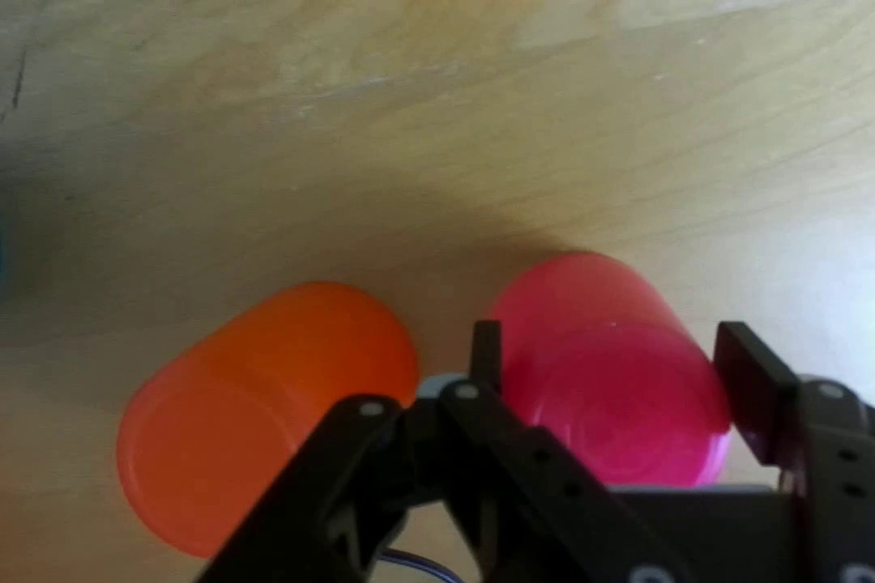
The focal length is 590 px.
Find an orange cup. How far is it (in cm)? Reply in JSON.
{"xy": [224, 414], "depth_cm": 15.0}
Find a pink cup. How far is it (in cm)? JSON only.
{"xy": [609, 375], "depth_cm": 14.6}
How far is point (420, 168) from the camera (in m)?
0.223
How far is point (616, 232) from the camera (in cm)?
22.4
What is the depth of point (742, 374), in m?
0.146
